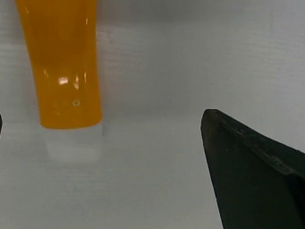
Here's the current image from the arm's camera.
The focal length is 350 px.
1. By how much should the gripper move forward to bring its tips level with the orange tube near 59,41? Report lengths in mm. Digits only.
44
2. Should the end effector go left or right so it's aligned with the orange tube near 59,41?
left
